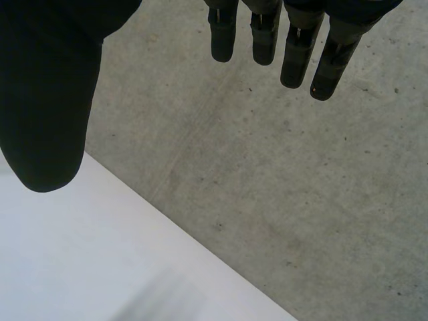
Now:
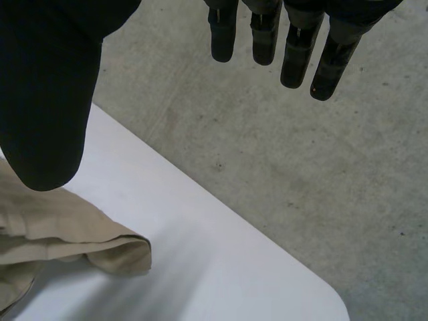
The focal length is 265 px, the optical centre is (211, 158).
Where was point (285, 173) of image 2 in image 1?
[282, 233]
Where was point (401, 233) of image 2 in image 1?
[398, 293]
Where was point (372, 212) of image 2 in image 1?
[367, 272]
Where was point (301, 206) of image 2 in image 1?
[299, 265]
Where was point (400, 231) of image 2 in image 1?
[396, 290]
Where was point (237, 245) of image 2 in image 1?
[238, 308]
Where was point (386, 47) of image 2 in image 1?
[365, 121]
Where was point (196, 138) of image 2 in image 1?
[198, 198]
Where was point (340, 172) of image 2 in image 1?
[333, 232]
